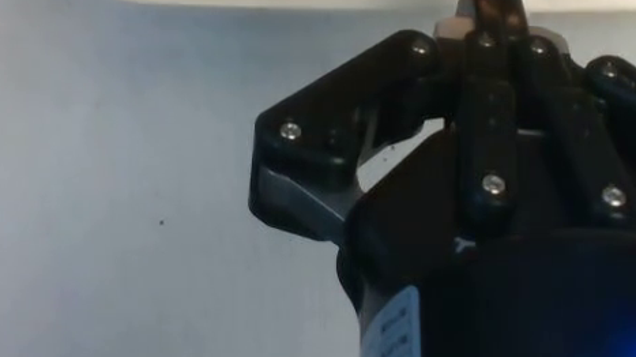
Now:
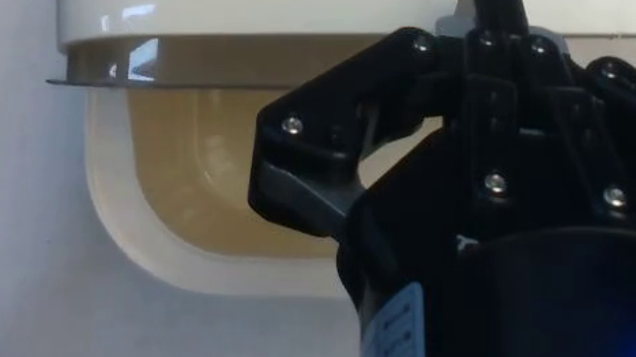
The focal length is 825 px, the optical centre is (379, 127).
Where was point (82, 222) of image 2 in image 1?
out of view
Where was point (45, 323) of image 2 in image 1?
out of view
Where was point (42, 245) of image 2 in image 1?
out of view
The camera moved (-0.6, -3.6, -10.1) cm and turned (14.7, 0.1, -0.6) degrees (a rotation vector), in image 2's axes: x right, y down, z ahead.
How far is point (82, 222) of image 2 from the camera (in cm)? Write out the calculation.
Same point in image 1: out of view, so can't triangulate
Estimated depth ≈ 56.9 cm
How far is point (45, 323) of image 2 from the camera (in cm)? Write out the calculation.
Same point in image 1: out of view, so can't triangulate
Estimated depth ≈ 57.4 cm
